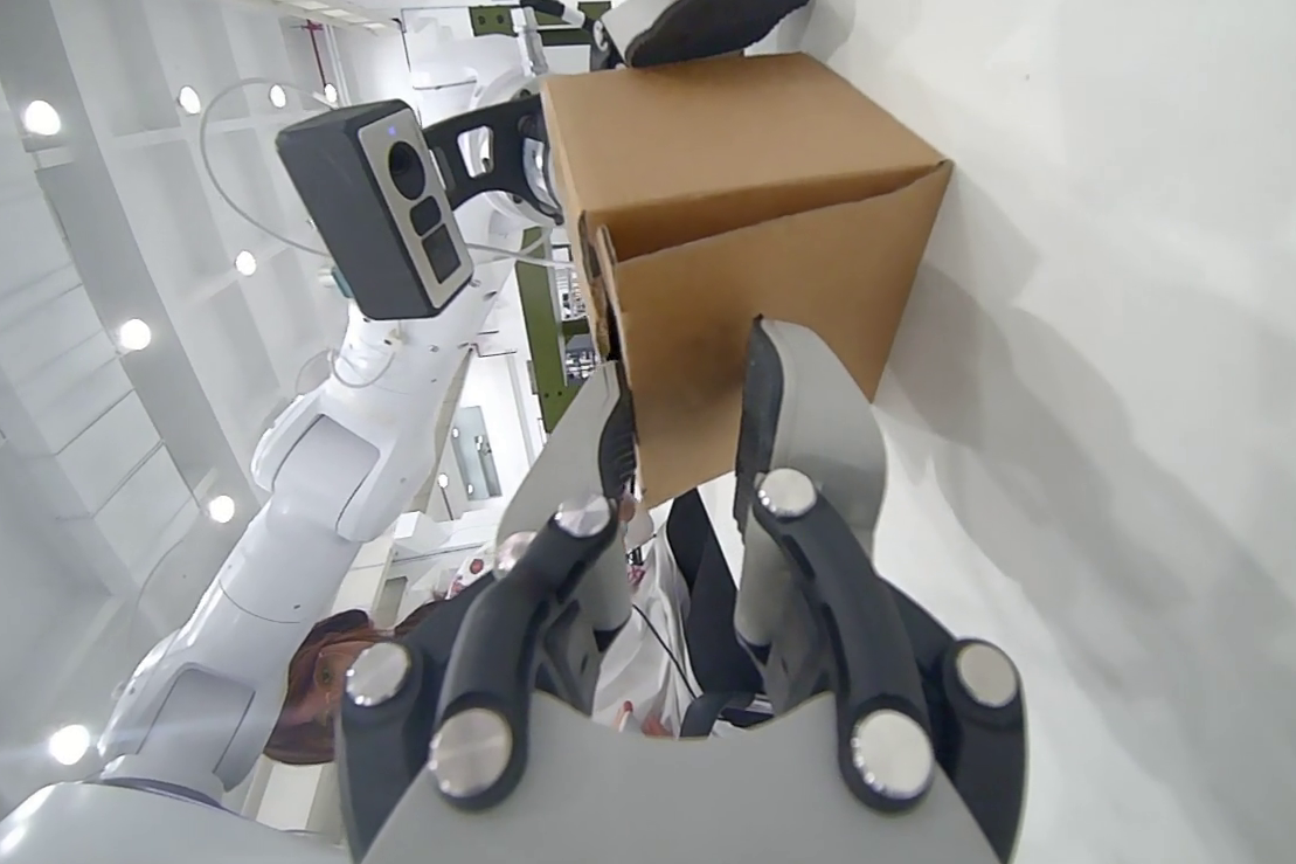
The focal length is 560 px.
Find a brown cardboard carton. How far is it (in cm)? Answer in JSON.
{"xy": [733, 191], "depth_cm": 11.0}
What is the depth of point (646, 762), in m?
0.056
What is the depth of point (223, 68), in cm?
517.7
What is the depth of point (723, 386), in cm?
13.1
